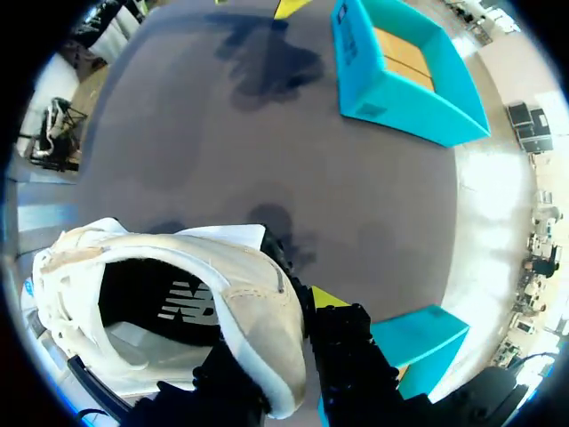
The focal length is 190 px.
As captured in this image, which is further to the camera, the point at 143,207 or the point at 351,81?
the point at 143,207

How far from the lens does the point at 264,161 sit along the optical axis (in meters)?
0.278

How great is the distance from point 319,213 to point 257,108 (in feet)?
0.671

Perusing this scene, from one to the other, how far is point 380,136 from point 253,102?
9.22 inches

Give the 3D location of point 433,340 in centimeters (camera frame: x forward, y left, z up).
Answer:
(22.7, -25.9, -23.1)

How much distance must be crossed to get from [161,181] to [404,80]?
1.284ft

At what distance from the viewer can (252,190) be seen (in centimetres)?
28.0

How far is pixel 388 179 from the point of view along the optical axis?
31.0 cm

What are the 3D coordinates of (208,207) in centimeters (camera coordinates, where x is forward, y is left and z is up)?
(27.2, 14.0, 1.7)

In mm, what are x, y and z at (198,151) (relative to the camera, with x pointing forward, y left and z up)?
(261, 160, 109)

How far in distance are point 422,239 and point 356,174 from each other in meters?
0.207

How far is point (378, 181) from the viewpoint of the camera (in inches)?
12.10

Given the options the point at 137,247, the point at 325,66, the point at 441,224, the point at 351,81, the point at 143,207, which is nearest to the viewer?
the point at 137,247

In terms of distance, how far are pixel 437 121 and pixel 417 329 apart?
40.3cm

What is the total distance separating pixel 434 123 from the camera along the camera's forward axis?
236 millimetres

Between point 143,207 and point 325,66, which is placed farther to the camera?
point 325,66

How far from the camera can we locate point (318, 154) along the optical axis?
0.948ft

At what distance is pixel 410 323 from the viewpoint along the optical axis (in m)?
0.306

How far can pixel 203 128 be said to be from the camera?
0.847 feet

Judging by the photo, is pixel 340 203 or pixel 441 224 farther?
pixel 441 224

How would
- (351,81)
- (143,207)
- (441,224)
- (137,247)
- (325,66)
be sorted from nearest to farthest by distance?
(137,247), (351,81), (143,207), (325,66), (441,224)

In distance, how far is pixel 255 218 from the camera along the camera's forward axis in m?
0.284

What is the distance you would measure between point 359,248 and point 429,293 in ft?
0.853
